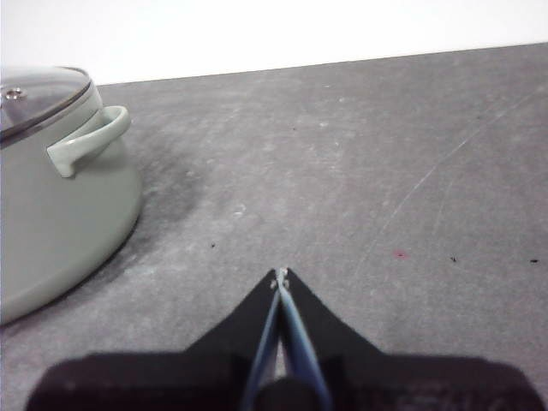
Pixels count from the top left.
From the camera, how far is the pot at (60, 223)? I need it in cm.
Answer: About 28.2 cm.
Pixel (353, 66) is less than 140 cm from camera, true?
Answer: Yes.
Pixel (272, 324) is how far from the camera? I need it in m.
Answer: About 0.100 m.
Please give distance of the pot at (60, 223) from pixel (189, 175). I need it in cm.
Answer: About 19.3 cm.
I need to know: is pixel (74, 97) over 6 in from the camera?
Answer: Yes.
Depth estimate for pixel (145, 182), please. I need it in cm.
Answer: About 46.2 cm.
